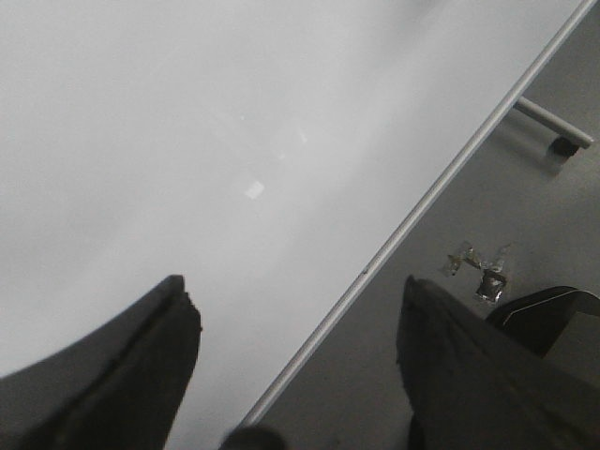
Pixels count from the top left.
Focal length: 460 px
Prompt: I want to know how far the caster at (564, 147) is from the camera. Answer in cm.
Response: It's 113.8 cm away.

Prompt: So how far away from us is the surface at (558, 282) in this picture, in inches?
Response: The depth is 41.3 in.

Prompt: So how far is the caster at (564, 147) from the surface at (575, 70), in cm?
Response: My estimate is 22.4 cm.

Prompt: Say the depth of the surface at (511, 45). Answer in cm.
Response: The depth is 44.2 cm.

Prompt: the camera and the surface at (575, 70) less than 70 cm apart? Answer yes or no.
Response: no

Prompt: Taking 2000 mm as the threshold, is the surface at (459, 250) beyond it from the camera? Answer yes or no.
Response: no

